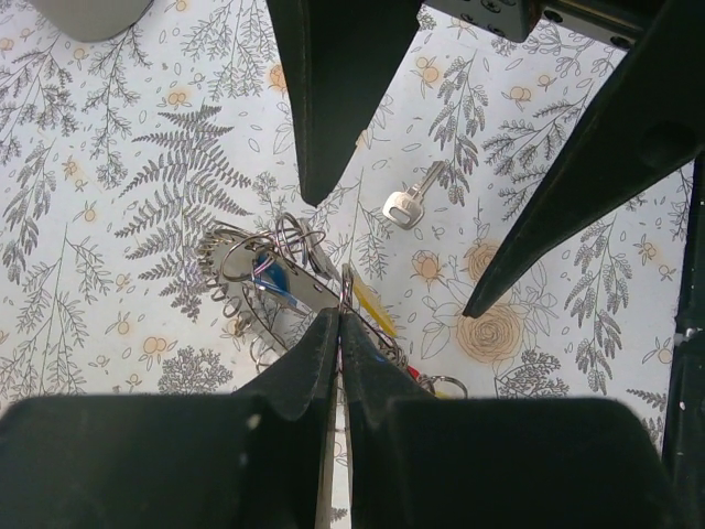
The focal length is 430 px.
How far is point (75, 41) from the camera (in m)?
0.340
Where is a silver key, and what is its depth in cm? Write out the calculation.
Position in the image: (402, 208)
Edge pixels: (394, 222), (440, 161)
Span in the image = √((440 - 394)² + (222 - 161)²) = 76 px
Real span ≈ 5.1 cm
Depth = focal length · real span / span in the image = 430 · 5.1 / 76 = 28.9 cm
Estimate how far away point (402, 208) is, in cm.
28.7
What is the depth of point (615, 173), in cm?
8.2
